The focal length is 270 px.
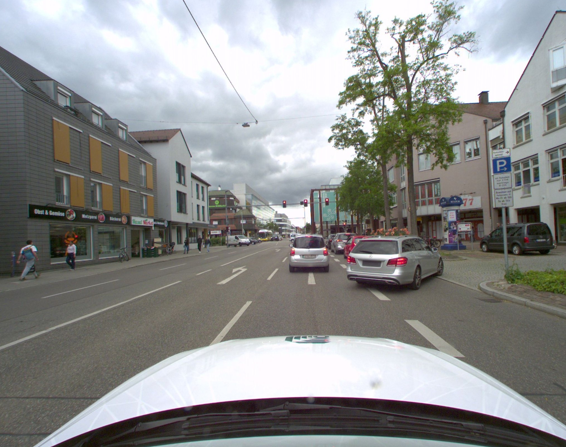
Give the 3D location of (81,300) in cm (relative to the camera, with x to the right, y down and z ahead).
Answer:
(-493, 190, 702)

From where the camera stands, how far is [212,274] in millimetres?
10682

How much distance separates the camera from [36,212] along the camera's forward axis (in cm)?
1468

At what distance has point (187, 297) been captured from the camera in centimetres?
690

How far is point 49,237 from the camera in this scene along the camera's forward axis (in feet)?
50.6

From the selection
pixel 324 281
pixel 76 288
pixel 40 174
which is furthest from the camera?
pixel 40 174

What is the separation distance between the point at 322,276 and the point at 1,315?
26.9ft

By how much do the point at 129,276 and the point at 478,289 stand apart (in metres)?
12.6

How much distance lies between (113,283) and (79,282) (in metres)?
2.29

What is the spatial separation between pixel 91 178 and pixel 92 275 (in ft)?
26.0

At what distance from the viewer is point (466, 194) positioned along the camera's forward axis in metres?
27.2

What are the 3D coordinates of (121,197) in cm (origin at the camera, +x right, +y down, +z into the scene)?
(-1186, -183, 2111)

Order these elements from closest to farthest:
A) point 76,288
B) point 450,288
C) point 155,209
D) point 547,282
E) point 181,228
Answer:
1. point 547,282
2. point 450,288
3. point 76,288
4. point 155,209
5. point 181,228

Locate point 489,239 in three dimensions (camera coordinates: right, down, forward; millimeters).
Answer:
(13736, 1050, 16775)

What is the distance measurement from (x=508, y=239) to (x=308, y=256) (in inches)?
528

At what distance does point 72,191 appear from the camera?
17.0 meters

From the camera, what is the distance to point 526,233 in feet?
46.3

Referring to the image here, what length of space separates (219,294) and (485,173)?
29.8 meters

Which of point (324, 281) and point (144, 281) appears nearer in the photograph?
point (324, 281)

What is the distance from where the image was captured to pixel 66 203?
16.7 m

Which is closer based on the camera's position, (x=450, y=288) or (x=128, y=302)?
(x=128, y=302)

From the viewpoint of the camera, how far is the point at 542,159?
18.5 m

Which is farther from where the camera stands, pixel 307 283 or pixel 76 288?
pixel 76 288
